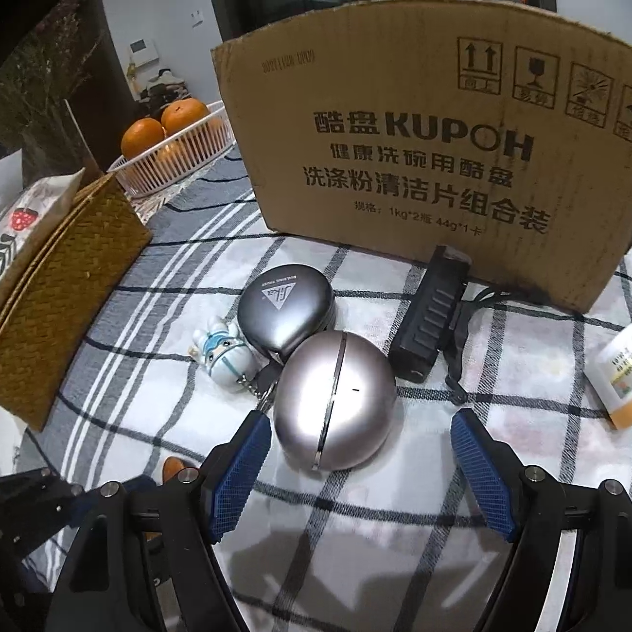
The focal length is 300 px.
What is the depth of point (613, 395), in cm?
9.9
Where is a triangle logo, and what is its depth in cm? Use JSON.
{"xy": [278, 295], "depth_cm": 14.6}
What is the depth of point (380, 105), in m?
0.101
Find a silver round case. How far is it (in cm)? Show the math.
Location: (335, 395)
Edges: (321, 469), (347, 332)
Size in pixels = sqrt((347 - 321)^2 + (469 - 332)^2) = 139 px
True size: about 5.7 cm
Depth = focal length * true size / size in pixels = 300 * 5.7 / 139 = 12.3 cm
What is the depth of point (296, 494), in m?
0.118
